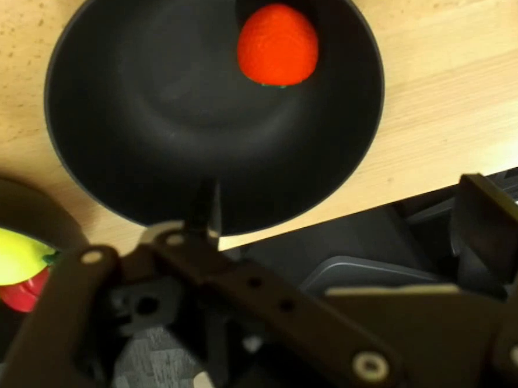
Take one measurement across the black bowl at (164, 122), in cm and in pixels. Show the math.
Physical size ≈ 16.6 cm
Edge pixels: (45, 101), (382, 101)
Apparent size = 382 − 45 = 337 px
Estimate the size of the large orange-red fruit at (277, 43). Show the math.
Physical size ≈ 4.2 cm
Edge pixels: (277, 3), (277, 85)
Apparent size = 85 − 3 = 82 px
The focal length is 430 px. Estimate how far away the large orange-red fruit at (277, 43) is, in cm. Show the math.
Distance from the camera = focal length × physical size / apparent size = 430 × 4.2 / 82 = 22.0 cm
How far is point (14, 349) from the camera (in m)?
0.08
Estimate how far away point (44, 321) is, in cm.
8.4
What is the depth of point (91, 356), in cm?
8.0
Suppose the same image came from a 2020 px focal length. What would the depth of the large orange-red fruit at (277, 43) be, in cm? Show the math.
Distance from the camera = focal length × physical size / apparent size = 2020 × 4.2 / 82 = 103.5 cm
